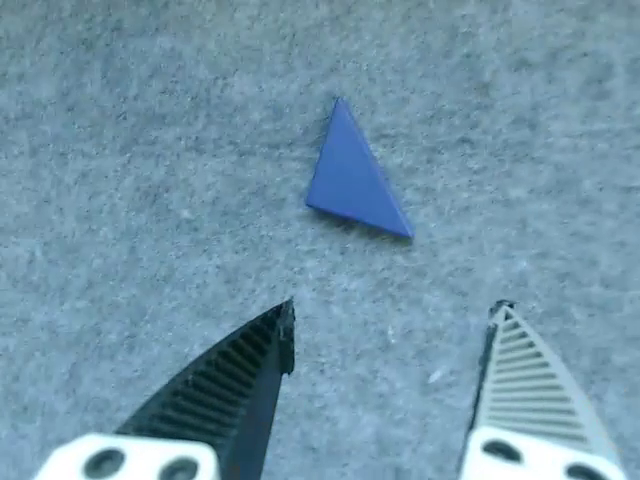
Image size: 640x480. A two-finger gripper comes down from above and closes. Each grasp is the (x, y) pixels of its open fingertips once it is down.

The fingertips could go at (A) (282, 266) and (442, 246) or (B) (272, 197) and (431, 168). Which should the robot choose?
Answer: B

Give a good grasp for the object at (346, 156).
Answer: [[287, 219], [404, 153]]

